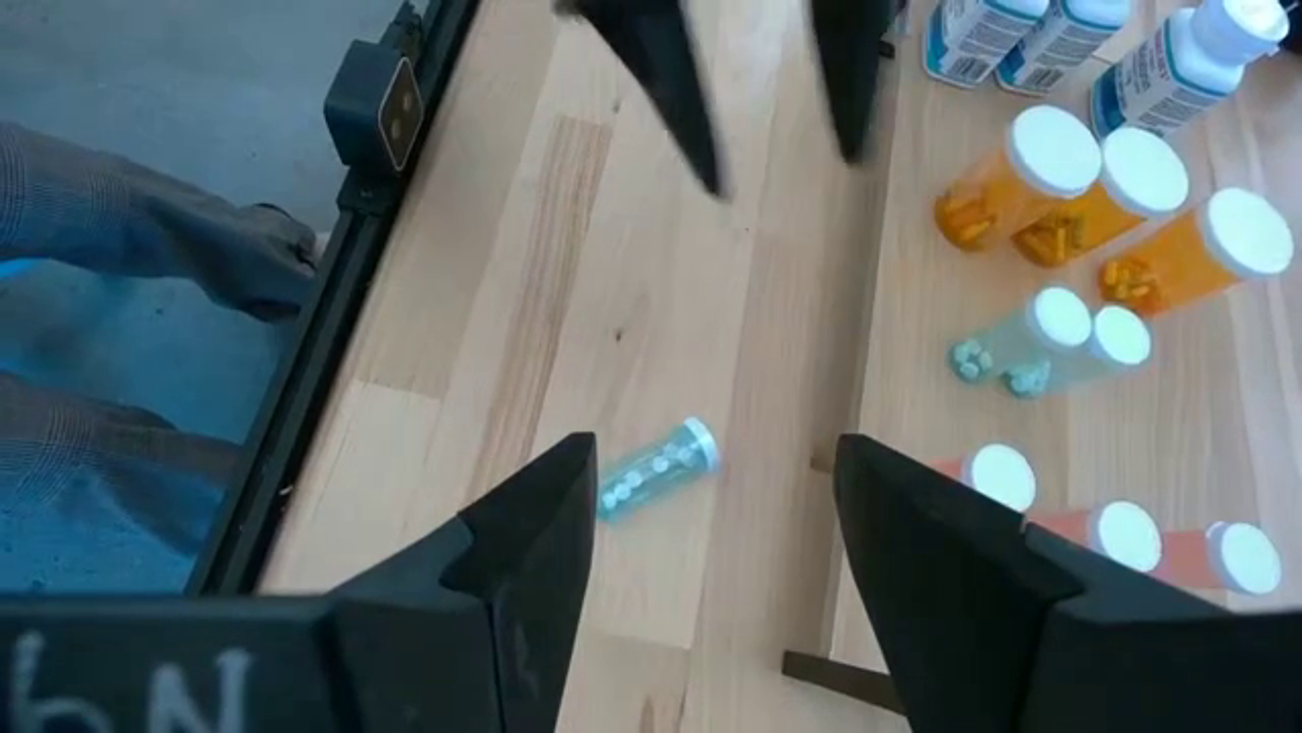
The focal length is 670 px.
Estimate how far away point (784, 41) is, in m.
0.439
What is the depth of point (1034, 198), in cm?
30.3
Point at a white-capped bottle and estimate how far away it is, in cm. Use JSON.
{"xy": [969, 33], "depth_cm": 35.7}
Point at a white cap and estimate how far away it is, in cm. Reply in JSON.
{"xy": [1054, 159], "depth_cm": 29.6}
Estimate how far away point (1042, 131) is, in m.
0.300
